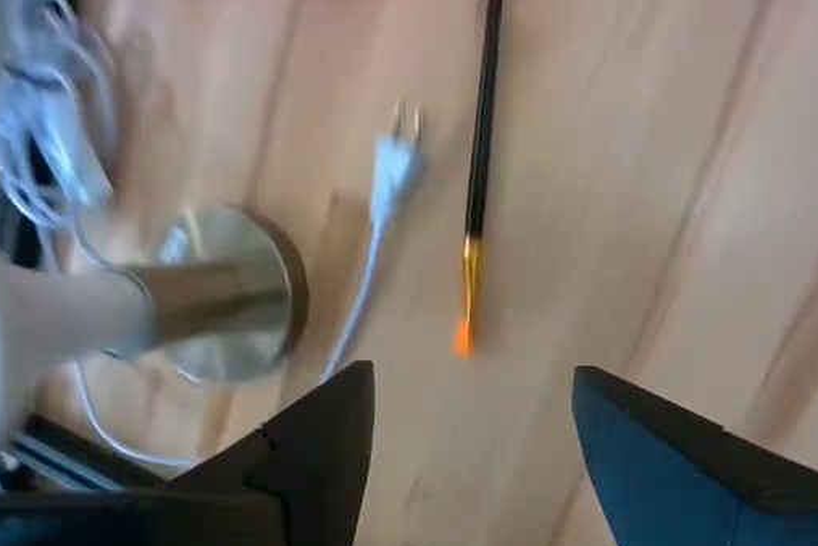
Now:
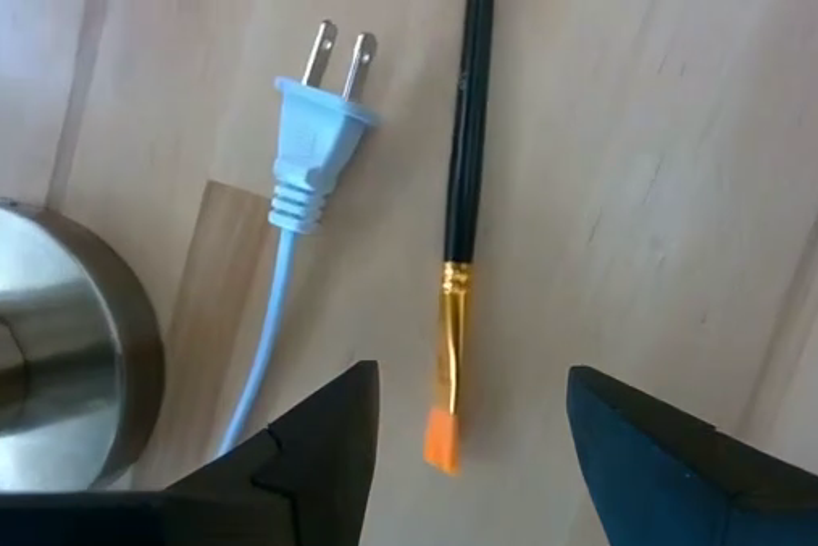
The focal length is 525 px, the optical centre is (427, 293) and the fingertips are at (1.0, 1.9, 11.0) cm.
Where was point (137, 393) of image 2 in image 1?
[295, 313]
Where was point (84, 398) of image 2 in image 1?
[268, 317]
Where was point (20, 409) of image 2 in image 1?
[232, 320]
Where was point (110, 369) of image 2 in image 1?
[283, 300]
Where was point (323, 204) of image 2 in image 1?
[398, 210]
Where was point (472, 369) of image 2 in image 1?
[481, 301]
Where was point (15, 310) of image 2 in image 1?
[237, 264]
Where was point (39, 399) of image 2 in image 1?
[244, 316]
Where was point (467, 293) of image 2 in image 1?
[477, 257]
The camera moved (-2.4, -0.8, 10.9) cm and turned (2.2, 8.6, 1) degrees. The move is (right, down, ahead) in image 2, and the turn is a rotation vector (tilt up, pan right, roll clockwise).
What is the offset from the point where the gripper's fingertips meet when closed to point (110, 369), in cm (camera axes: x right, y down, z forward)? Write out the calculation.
Match in image 1: (283, 300)
Lens distortion: small
Without the rotation = (283, 300) rotated by (-2.2, -8.6, -1) degrees = (194, 325)
Shift in x = 194 - 110 = 84 px
Pixels from centre = 194 - 427 = -233 px
Depth = (focal length * move right - pixels from centre * move ahead) / shift = (525 * (-2.4) - (-233) * 10.9) / 84 = (-1260 - (-2539.7)) / 84 = 1279.7 / 84 = 15.2 cm
Right of the camera = (x - centre x) * depth / focal length = (110 - 427) * 15.2 / 525 = -9.2 cm
Down from the camera = (y - centre y) * depth / focal length = (369 - 293) * 15.2 / 525 = 2.2 cm
Offset = (right, down, depth) - fingertips = (-9.2, 2.2, 15.2) - (1.0, 1.9, 11.0) = (-10.2, 0.3, 4.2) cm
If I closed now, would that point be between the fingertips? no
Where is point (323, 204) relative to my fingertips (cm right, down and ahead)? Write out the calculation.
Match in image 1: (398, 210)
Lens distortion: small, but the shift is too small to rely on once the turn is undone
Depth: about 14.0 cm
Right of the camera = (x - centre x) * depth / focal length = (323 - 427) * 14.0 / 525 = -2.8 cm
Down from the camera = (y - centre y) * depth / focal length = (204 - 293) * 14.0 / 525 = -2.4 cm
Offset = (right, down, depth) - fingertips = (-2.8, -2.4, 14.0) - (1.0, 1.9, 11.0) = (-3.8, -4.3, 3.0) cm
If I closed now, would that point be between the fingertips? no
